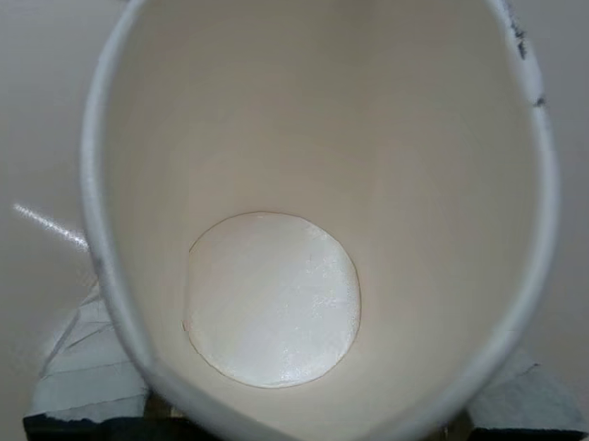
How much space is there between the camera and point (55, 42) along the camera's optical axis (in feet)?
0.734

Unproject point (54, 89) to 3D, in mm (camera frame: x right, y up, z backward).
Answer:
(-116, 64, -207)

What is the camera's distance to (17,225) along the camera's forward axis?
7.10 inches

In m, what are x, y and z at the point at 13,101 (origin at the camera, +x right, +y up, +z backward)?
(-0.135, 0.057, -0.203)

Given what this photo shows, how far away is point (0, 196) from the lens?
183mm

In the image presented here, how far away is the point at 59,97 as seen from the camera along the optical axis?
20.4cm

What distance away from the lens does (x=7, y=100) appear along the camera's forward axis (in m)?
0.204

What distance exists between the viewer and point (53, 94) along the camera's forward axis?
0.205 meters

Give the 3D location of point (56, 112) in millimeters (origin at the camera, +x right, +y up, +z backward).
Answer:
(-110, 50, -199)

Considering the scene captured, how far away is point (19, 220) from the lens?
0.181 meters

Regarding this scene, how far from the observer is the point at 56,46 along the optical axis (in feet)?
0.730

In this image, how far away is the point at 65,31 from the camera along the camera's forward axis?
0.749ft
